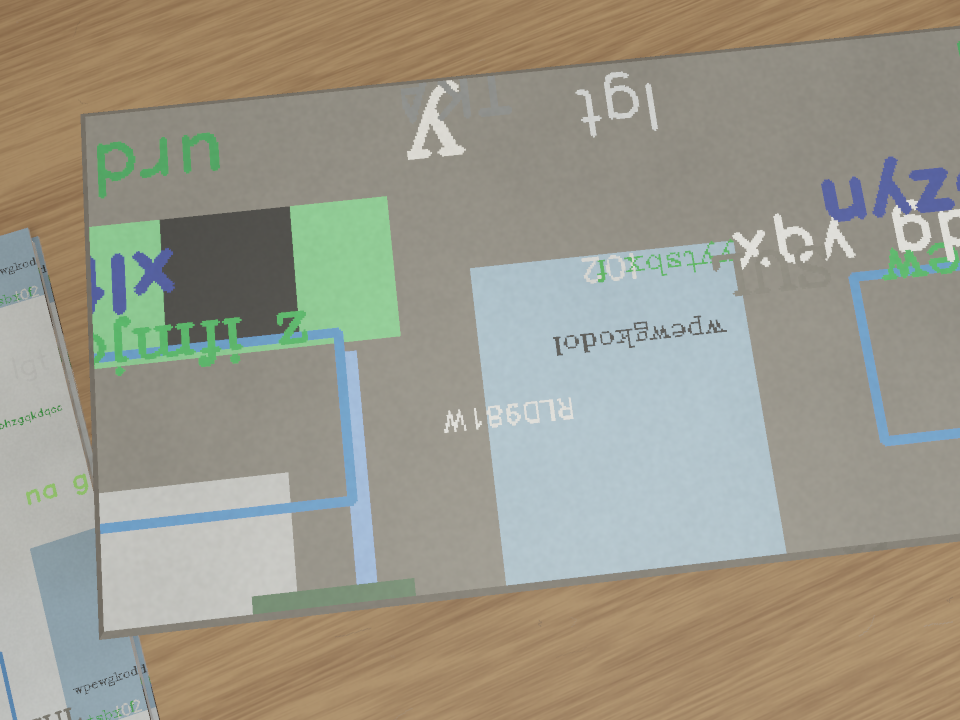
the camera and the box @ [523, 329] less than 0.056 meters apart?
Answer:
no
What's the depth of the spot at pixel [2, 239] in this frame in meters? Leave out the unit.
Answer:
0.334
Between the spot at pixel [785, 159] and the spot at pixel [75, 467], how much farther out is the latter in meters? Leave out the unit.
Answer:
0.198
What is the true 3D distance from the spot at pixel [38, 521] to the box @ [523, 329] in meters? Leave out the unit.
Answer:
0.245
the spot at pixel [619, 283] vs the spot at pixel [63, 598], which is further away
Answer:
spot at pixel [63, 598]
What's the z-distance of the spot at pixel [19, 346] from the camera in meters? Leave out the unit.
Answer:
0.327
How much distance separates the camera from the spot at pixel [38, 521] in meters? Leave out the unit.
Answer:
0.316
